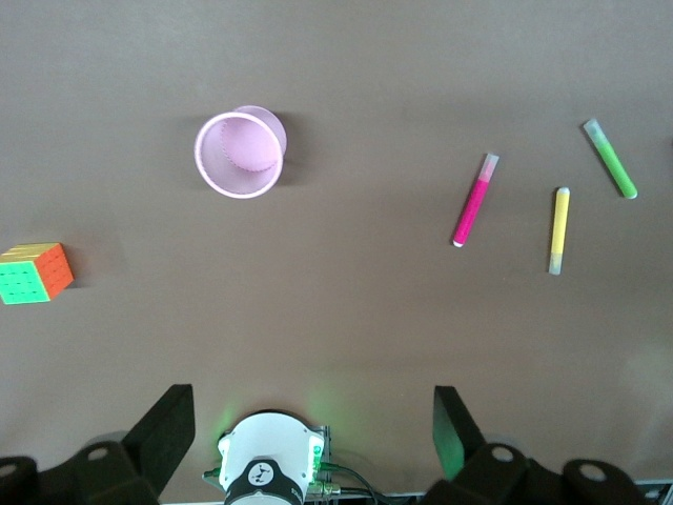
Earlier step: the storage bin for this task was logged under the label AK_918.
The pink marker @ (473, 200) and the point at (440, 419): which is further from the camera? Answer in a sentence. When the pink marker @ (473, 200) and the point at (440, 419) are compared by camera distance, the farther is the pink marker @ (473, 200).
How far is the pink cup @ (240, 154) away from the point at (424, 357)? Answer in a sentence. The pink cup @ (240, 154) and the point at (424, 357) sit about 16.8 in from each other.
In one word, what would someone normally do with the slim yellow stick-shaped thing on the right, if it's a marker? Drawing
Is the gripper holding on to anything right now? No, the gripper is open and isn't holding anything.
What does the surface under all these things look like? It is a plain, smooth, greyish-brown surface.
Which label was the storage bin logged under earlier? The storage bin was logged under the label AK_918.
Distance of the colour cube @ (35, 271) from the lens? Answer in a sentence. The image puts the colour cube @ (35, 271) at a depth of 20.2 in.
